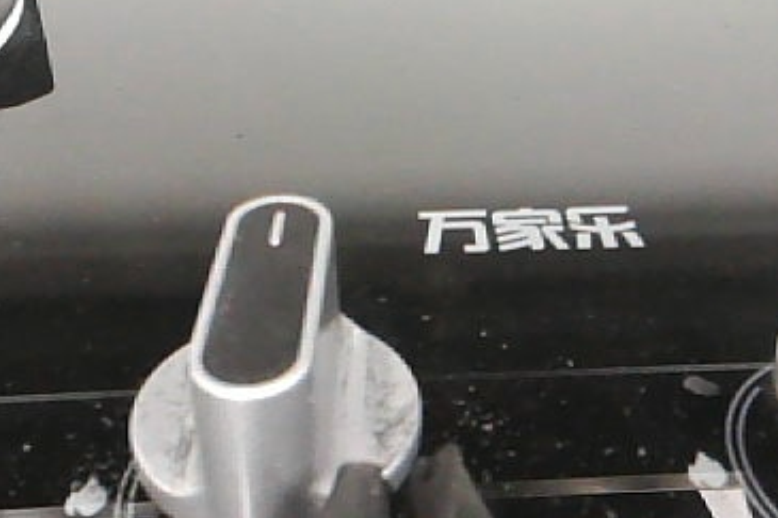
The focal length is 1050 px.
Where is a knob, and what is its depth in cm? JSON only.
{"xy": [280, 393], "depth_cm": 12.9}
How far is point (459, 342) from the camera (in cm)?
20.1
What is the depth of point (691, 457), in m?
0.18
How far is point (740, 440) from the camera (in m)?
0.18
